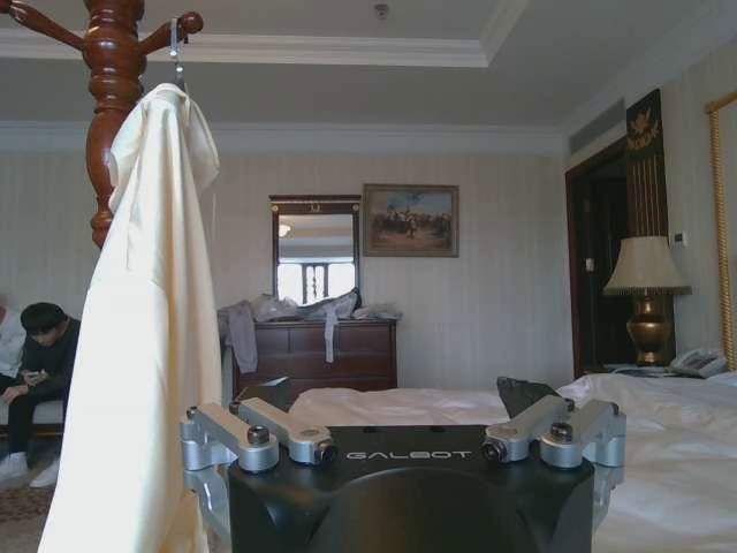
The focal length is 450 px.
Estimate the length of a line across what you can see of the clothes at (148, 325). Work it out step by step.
Real size ≈ 13.9 cm
Endpoints: (84, 314), (217, 338)
Size in pixels = √((217 - 84)² + (338 - 314)²) = 135 px
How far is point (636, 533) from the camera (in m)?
0.657
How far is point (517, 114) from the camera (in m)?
3.677
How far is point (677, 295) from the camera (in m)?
2.644
